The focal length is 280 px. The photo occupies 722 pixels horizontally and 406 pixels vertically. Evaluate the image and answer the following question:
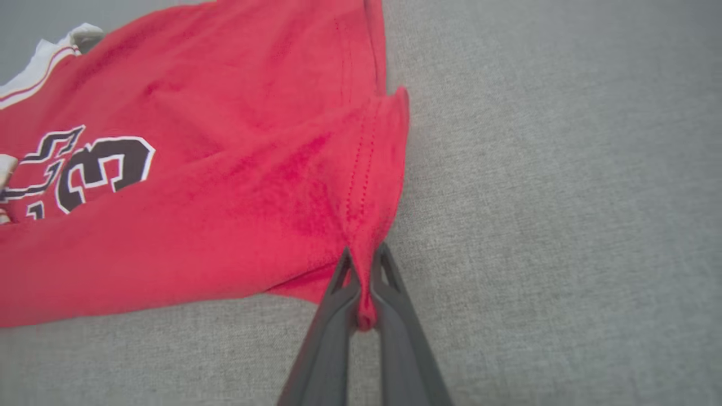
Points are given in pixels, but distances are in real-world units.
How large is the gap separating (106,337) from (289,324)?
10.2 cm

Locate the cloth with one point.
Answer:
(361, 254)

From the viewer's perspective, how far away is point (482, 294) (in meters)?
0.111

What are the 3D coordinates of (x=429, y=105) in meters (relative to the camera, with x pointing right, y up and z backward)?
(0.036, 0.049, -0.142)

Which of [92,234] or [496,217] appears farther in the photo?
[92,234]

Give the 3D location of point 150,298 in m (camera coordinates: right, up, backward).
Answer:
(-0.100, -0.046, -0.130)

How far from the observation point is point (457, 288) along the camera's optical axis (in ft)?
0.371

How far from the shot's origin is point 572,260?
111 mm

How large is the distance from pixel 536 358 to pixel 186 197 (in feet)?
0.537

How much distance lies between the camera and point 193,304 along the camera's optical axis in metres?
0.130

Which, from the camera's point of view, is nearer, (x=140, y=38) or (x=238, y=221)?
(x=238, y=221)

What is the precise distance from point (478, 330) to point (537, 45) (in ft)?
0.474

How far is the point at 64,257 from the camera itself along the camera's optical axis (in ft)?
0.463

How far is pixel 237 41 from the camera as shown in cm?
16.9

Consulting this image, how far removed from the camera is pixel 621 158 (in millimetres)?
119

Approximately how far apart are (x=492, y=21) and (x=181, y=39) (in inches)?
7.73

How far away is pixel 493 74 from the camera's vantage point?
0.464 ft

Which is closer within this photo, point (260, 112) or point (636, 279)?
point (636, 279)
